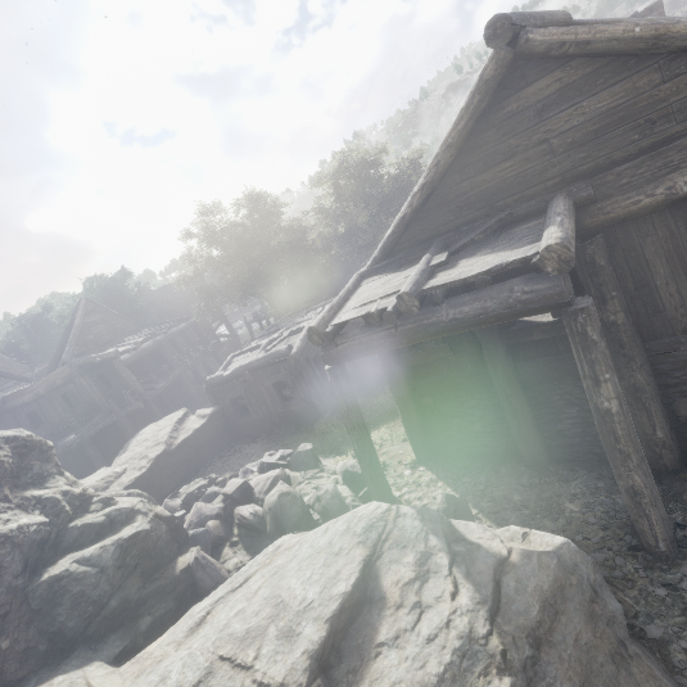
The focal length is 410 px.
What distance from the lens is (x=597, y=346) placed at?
18.4 feet

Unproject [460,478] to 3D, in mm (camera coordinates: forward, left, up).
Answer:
(9276, -2532, -2935)

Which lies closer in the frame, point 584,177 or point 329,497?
point 584,177

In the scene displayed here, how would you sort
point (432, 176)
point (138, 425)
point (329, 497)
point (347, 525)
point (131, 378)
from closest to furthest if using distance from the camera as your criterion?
1. point (347, 525)
2. point (432, 176)
3. point (329, 497)
4. point (131, 378)
5. point (138, 425)

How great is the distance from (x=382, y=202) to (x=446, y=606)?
24.7 m

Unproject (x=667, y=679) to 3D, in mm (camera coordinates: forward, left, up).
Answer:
(4757, -3452, -3595)

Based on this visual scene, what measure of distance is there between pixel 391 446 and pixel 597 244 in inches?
285

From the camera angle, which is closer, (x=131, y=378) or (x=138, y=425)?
(x=131, y=378)

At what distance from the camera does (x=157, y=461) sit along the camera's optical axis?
14.1 m

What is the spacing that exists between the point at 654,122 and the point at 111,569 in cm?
1119

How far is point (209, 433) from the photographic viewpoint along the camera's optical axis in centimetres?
1661

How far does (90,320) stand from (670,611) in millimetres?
26293

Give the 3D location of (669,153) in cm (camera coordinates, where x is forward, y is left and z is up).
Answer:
(614, -474, 278)

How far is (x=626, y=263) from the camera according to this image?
696 centimetres

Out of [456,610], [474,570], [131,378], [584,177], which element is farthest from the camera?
[131,378]

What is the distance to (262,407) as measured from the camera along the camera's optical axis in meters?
16.6

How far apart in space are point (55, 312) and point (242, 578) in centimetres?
3573

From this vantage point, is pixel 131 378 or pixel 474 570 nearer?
pixel 474 570

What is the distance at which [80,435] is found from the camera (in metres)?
18.2

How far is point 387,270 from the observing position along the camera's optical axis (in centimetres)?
927

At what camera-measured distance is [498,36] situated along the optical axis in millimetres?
6126

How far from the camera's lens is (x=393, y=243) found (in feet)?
29.5

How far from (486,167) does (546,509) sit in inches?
246
